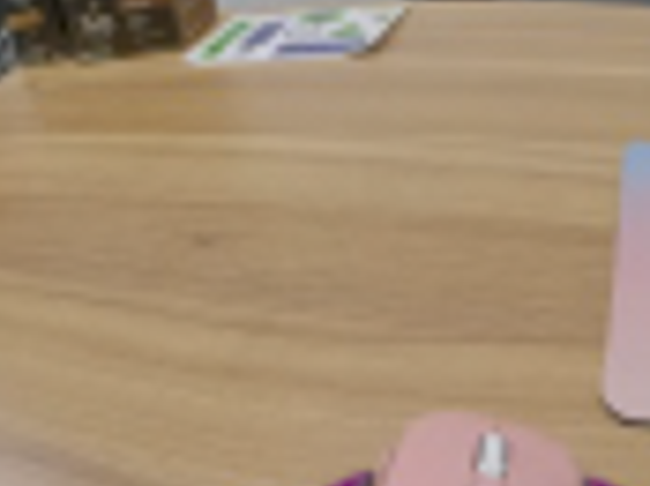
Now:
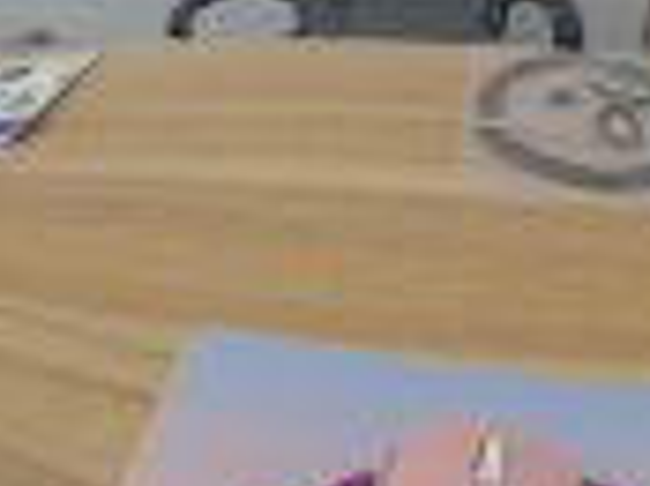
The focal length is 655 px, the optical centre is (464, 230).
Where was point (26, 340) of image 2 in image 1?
[473, 157]
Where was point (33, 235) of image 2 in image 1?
[435, 103]
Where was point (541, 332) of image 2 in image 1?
out of view
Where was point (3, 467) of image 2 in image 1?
[493, 228]
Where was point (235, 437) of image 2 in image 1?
out of view
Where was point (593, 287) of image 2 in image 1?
out of view
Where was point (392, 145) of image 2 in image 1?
out of view
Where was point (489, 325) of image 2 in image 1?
out of view
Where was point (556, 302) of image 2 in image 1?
out of view
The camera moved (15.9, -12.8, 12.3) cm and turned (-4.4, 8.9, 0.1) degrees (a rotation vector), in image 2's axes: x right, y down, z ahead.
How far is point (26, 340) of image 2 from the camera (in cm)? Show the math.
Same point in image 1: (473, 157)
Lens distortion: too large to triangulate
Estimated depth ≈ 26.4 cm
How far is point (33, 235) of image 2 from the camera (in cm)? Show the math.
Same point in image 1: (435, 103)
Lens distortion: too large to triangulate
Estimated depth ≈ 32.1 cm
